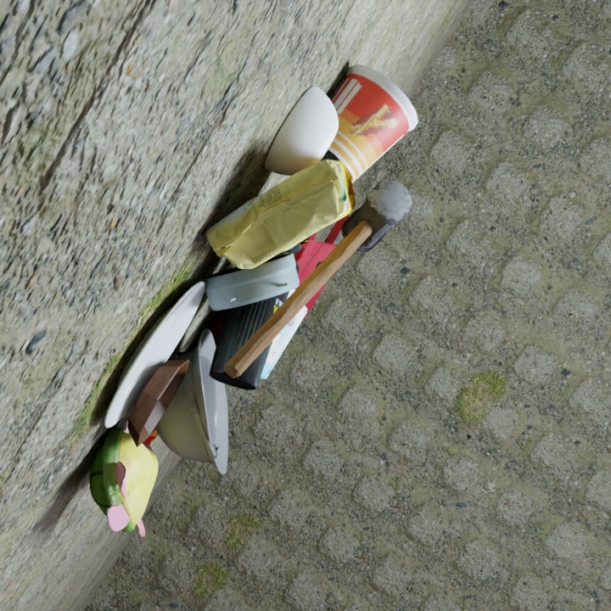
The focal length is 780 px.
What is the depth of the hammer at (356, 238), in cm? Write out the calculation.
Edges: (404, 186), (224, 368)
True size across the line of sight ≈ 30.6 cm
Apparent size = √((404 − 224)² + (368 − 186)²) = 256 px
Distance = focal length × true size / apparent size = 780 × 30.6 / 256 = 93.2 cm
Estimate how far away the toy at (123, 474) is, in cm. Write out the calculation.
Edges: (131, 435), (110, 529)
True size across the line of sight ≈ 13.4 cm
Apparent size = √((131 − 110)² + (529 − 435)²) = 96 px
Distance = focal length × true size / apparent size = 780 × 13.4 / 96 = 108.9 cm
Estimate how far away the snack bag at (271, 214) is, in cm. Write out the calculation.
Edges: (216, 254), (351, 177)
True size across the line of sight ≈ 18.5 cm
Apparent size = √((351 − 216)² + (254 − 177)²) = 155 px
Distance = focal length × true size / apparent size = 780 × 18.5 / 155 = 93.1 cm
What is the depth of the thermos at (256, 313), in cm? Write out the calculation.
Edges: (298, 246), (213, 378)
True size across the line of sight ≈ 22.8 cm
Apparent size = √((298 − 213)² + (378 − 246)²) = 157 px
Distance = focal length × true size / apparent size = 780 × 22.8 / 157 = 113.3 cm
